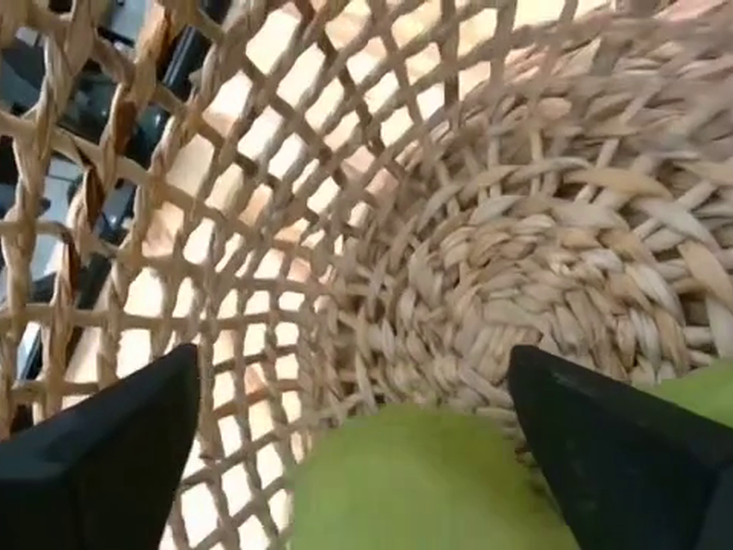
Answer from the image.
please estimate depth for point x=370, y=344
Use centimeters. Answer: About 24 centimeters from the camera.
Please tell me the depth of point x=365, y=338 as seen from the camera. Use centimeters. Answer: Point x=365, y=338 sits about 24 centimeters away.
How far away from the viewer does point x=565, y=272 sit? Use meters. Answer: It's 0.19 meters away.
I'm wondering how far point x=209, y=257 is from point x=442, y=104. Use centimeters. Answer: About 12 centimeters.
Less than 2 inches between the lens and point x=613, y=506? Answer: no
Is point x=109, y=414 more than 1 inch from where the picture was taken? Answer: yes
